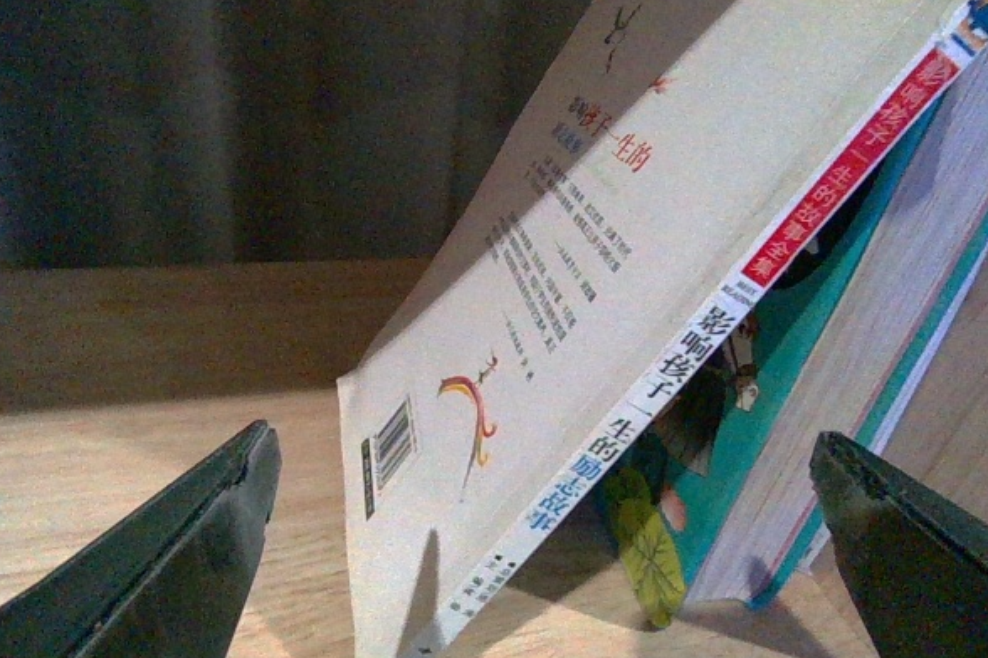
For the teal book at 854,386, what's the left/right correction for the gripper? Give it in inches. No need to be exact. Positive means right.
3
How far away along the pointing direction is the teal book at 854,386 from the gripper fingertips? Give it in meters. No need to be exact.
0.06
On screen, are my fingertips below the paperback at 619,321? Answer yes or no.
yes
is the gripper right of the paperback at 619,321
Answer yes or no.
no
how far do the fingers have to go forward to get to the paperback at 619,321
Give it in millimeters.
49
